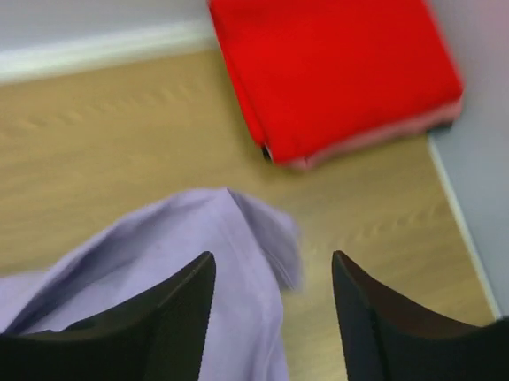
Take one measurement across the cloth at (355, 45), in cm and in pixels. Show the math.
Physical span ≈ 24.1 cm
Endpoints: (234, 87), (431, 19)
Span in the image = √((431 − 234)² + (87 − 19)²) = 208 px
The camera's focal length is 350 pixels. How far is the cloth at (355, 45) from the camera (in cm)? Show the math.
Depth = focal length × physical span ÷ span in the image = 350 × 24.1 ÷ 208 = 40.6 cm
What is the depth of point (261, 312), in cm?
38.4
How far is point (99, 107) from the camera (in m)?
0.415
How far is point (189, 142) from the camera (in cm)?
41.8
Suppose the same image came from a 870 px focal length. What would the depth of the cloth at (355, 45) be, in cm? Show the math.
Depth = focal length × physical span ÷ span in the image = 870 × 24.1 ÷ 208 = 100.8 cm
